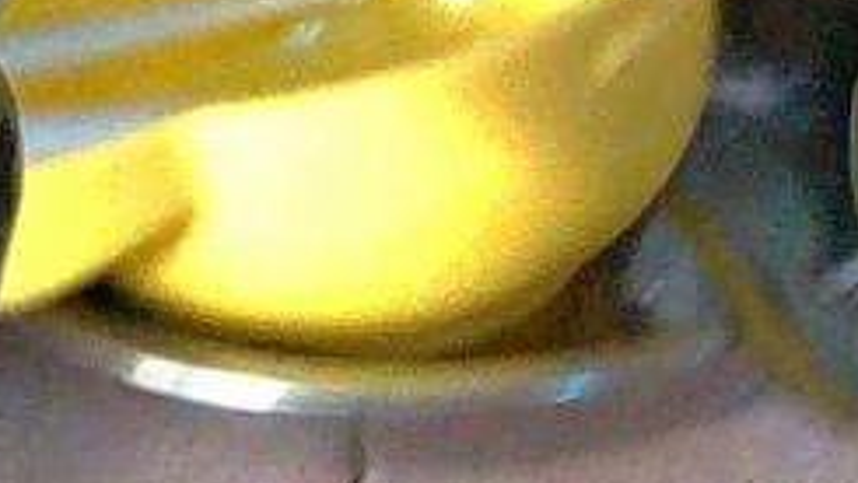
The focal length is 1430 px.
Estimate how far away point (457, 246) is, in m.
0.18
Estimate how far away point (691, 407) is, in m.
0.20
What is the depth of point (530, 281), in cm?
19.3
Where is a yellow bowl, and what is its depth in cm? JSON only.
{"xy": [379, 173], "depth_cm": 17.3}
